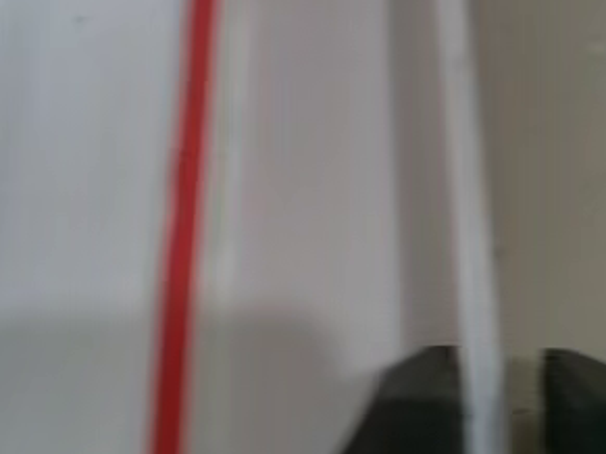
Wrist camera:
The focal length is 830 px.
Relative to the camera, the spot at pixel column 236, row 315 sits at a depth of 5 inches.
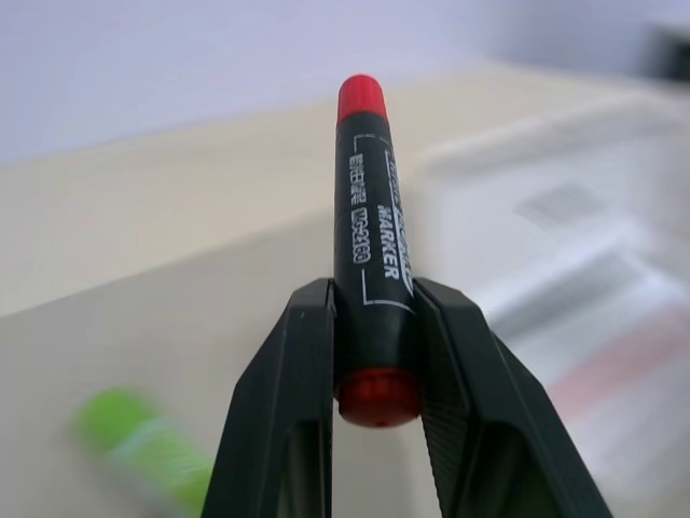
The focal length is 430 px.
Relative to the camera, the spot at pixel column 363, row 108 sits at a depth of 5 inches.
